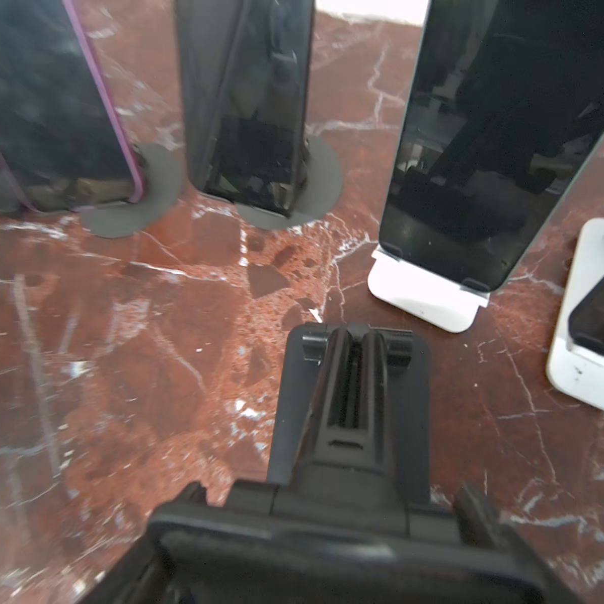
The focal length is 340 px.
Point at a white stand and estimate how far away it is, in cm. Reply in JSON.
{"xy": [435, 298], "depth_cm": 20.3}
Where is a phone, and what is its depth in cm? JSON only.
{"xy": [15, 51], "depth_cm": 16.9}
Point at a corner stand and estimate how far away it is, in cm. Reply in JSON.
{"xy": [589, 376], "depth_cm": 18.1}
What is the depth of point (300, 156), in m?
0.19
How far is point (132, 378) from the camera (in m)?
0.21
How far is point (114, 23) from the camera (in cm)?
35.2
